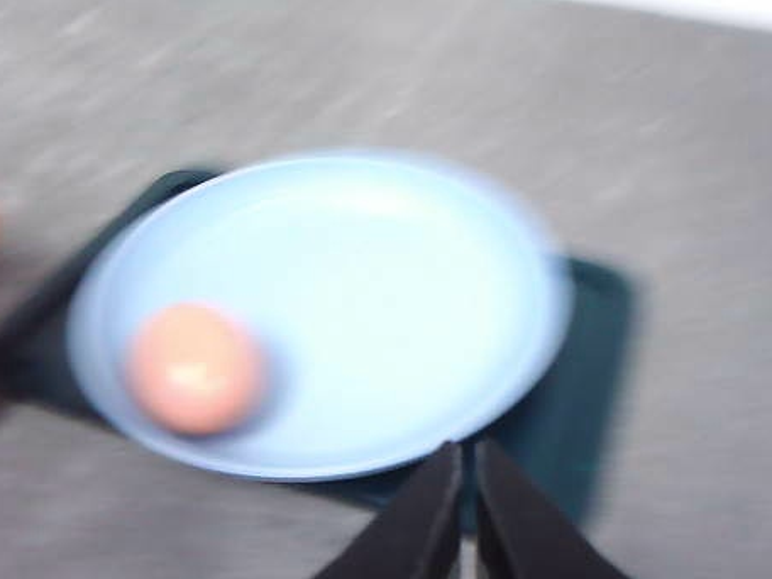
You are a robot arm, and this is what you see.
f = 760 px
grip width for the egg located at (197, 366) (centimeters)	5.2
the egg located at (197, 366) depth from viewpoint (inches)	11.0
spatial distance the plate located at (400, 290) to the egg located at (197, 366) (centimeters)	10.9
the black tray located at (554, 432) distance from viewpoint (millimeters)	315
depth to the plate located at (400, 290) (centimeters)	36.2
